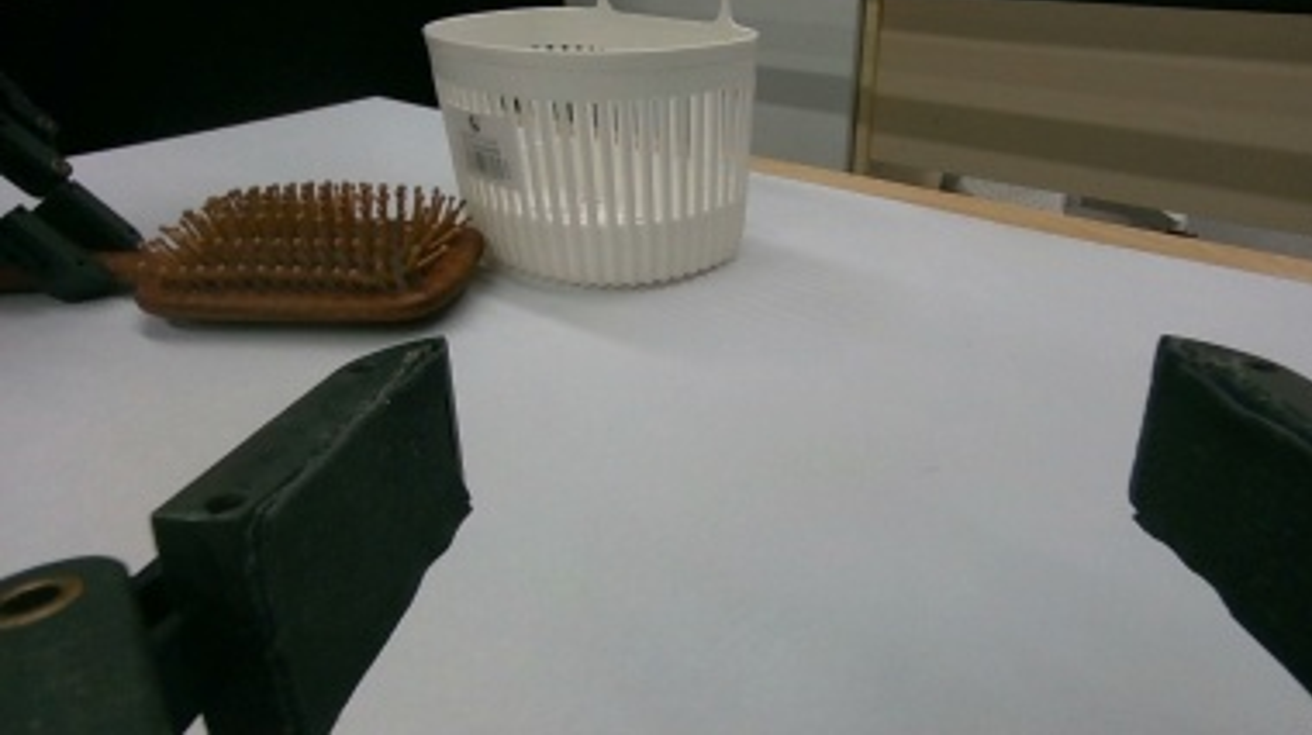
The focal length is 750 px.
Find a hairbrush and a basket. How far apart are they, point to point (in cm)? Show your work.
Hairbrush: pixel (312, 253), depth: about 29.2 cm
Basket: pixel (595, 150), depth: about 29.4 cm
Offset in the image plane: about 11.8 cm
Depth offset = 29.4 - 29.2 = 0.2 cm
Total distance = sqrt(offset in the image plane^2 + depth offset^2) = sqrt(11.8^2 + 0.2^2) = 11.8 cm
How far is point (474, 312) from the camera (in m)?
0.31
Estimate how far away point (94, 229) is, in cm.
32.5
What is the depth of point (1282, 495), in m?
0.07
